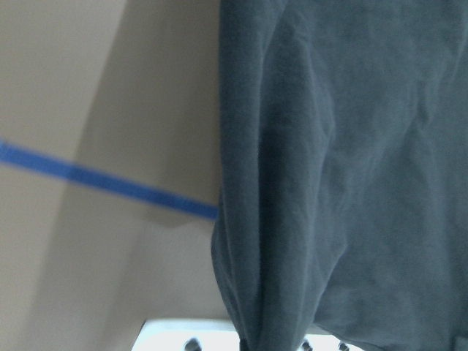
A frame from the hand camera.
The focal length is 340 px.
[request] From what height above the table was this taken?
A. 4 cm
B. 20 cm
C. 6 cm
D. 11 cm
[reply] B
